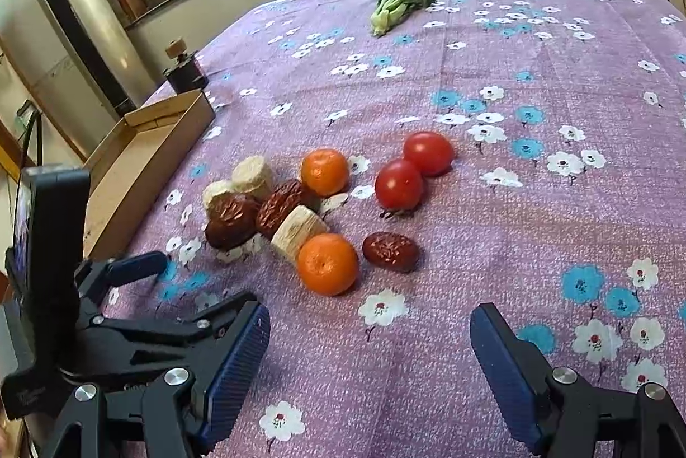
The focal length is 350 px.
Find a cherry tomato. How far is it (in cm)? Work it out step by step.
Location: (429, 150)
Edge pixels: (411, 135), (448, 169)
Size in pixels = sqrt((448 - 411)^2 + (169 - 135)^2) = 50 px
Actual size: about 3.3 cm
Depth = focal length * actual size / size in pixels = 350 * 3.3 / 50 = 23.1 cm
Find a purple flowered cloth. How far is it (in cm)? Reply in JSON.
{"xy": [621, 198], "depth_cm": 17.6}
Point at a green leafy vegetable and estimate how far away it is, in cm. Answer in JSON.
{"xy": [394, 1], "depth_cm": 41.0}
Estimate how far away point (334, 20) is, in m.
0.481
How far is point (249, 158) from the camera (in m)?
0.250
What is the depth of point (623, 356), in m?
0.125
